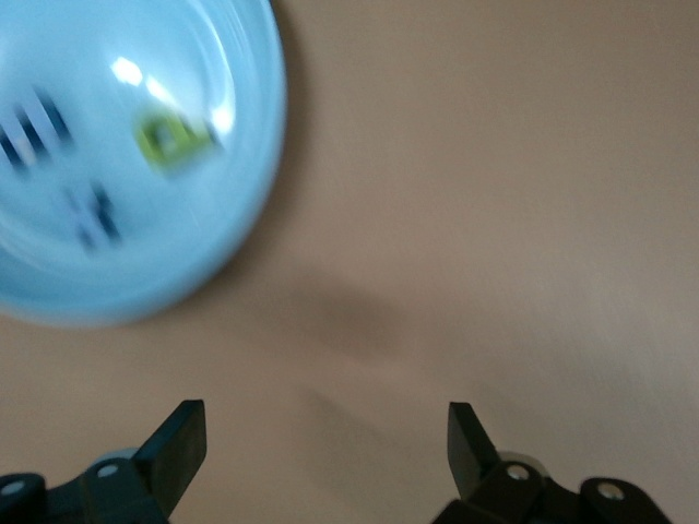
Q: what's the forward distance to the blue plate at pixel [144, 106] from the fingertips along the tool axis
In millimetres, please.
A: About 43mm, forward only.
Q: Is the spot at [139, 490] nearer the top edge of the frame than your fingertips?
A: No.
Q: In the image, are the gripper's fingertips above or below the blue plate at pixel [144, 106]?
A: In the image, the gripper's fingertips are below the blue plate at pixel [144, 106].
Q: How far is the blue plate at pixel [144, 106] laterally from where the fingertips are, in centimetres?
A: Roughly 8.7cm left.
